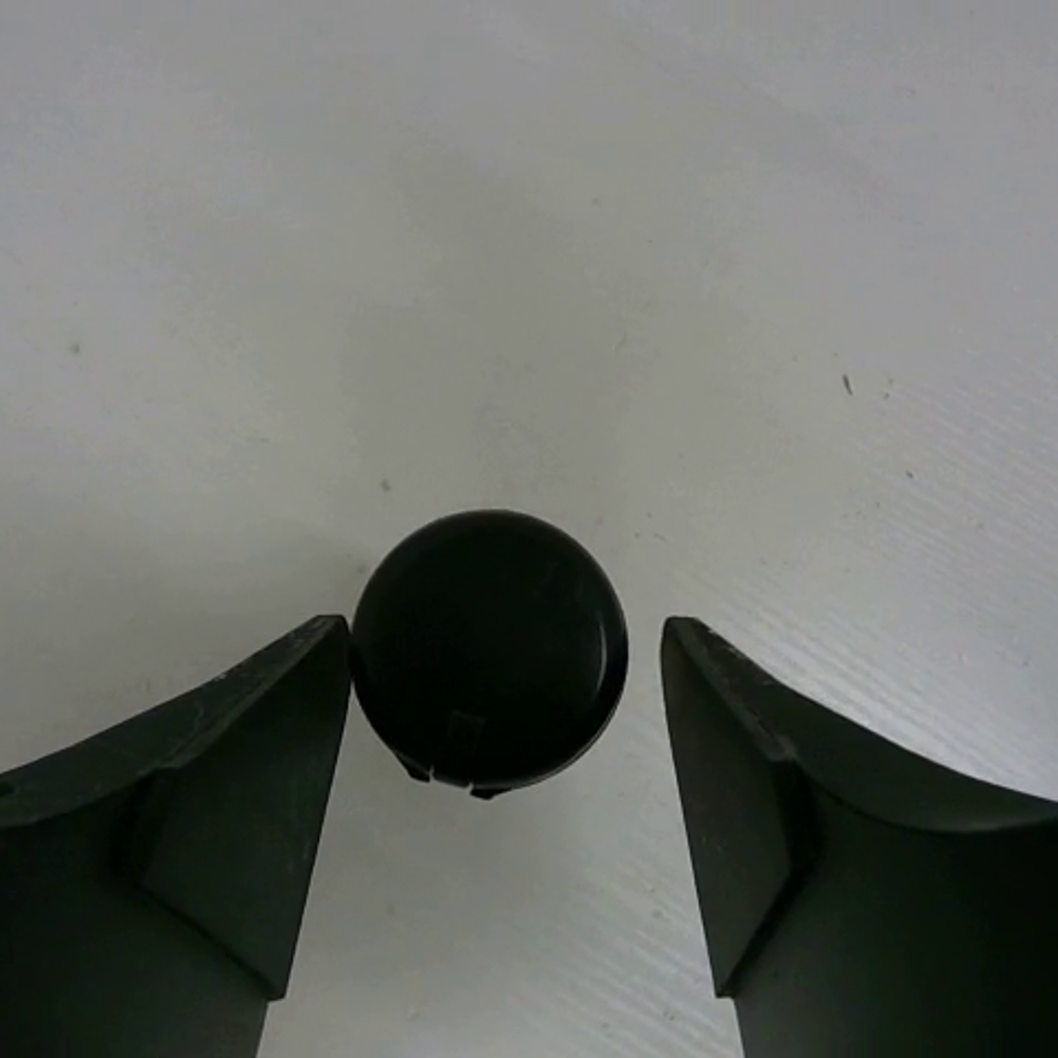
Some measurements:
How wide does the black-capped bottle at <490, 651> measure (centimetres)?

Around 4.0cm.

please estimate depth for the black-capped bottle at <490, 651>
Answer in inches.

Around 4.8in.

